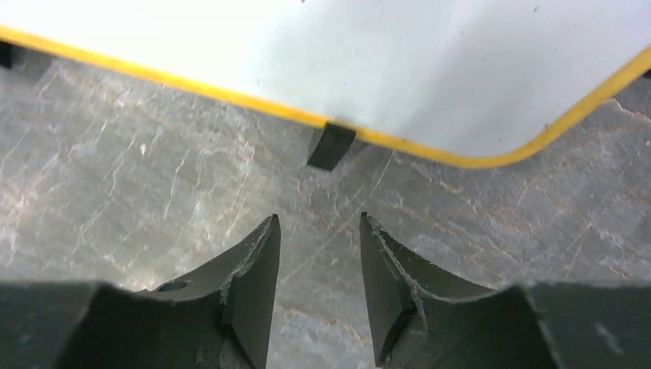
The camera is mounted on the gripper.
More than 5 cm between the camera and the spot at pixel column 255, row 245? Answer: Yes.
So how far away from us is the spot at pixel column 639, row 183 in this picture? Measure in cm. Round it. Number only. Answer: 18
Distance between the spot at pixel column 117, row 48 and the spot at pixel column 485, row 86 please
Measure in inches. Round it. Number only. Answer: 5
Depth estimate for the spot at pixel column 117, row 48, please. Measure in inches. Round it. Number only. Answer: 5
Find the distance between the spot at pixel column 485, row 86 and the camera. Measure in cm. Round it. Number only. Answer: 12
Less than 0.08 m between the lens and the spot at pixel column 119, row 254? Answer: No.
